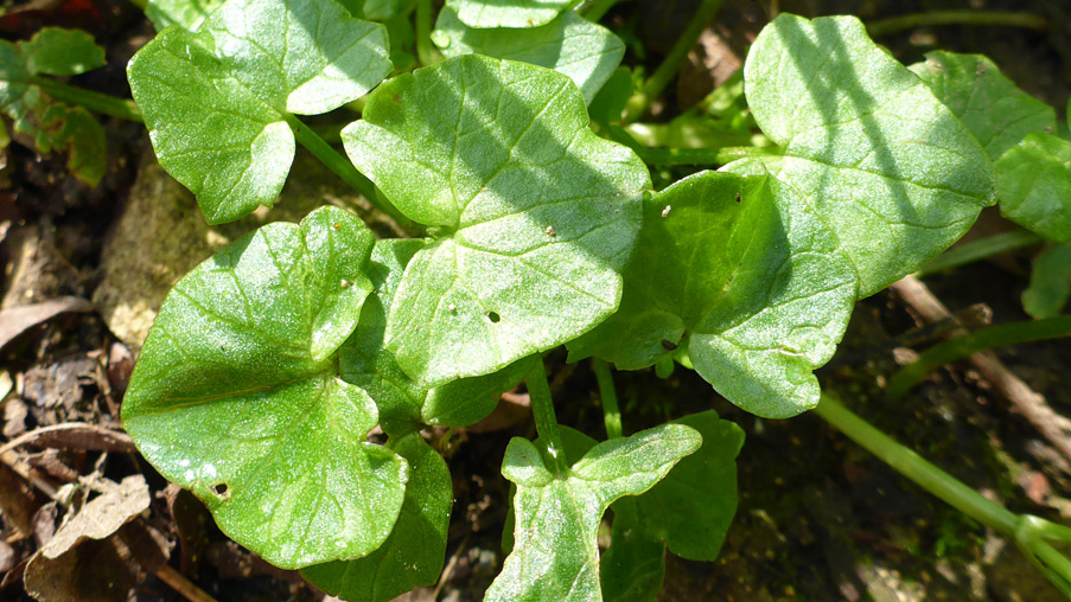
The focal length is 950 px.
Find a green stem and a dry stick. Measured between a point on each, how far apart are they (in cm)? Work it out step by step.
Green stem: pixel (957, 20), depth ≈ 14.0 cm
Dry stick: pixel (1026, 399), depth ≈ 11.7 cm
Offset in the image plane ≈ 5.3 cm
Depth offset = 14.0 − 11.7 = 2.3 cm
Total distance = √(offset in the image plane² + depth offset²) = √(5.3² + 2.3²) = 5.8 cm
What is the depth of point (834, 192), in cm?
9.0
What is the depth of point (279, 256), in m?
0.087
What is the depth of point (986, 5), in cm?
14.4
